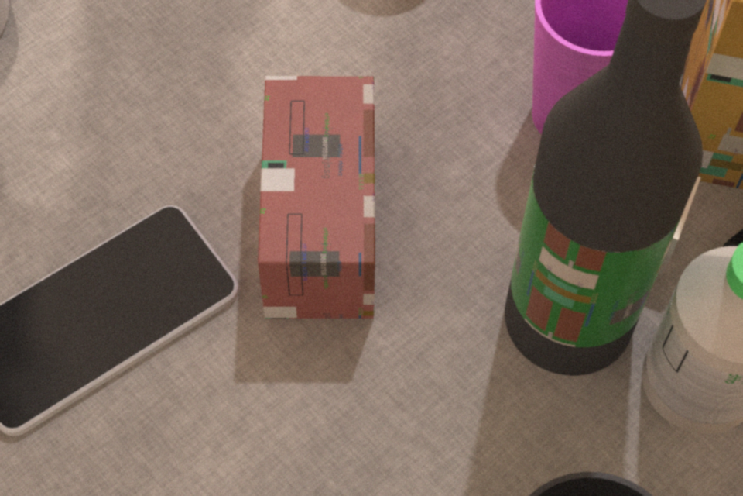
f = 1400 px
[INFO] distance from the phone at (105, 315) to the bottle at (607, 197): 32 cm
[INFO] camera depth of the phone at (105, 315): 81 cm
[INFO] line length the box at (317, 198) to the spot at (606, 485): 22 cm
